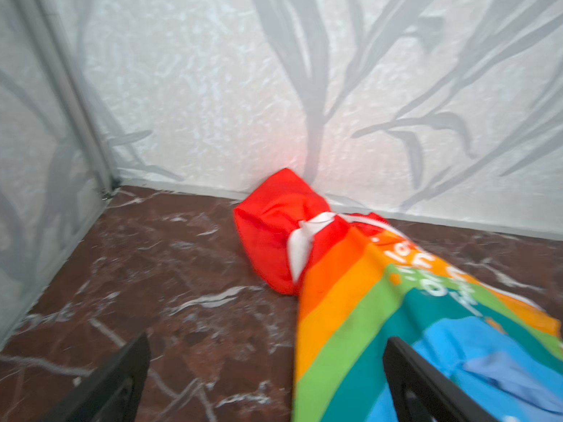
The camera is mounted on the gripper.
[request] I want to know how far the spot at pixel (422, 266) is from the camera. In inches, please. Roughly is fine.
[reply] 15 inches
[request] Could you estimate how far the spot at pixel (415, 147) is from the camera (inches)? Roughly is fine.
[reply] 17 inches
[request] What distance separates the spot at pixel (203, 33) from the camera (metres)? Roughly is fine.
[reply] 0.32 metres
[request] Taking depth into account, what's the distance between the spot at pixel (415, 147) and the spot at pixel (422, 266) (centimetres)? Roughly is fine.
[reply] 19 centimetres
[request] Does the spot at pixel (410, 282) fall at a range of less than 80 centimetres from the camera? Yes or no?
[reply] yes
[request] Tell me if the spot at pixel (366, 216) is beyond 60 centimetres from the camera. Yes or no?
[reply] no
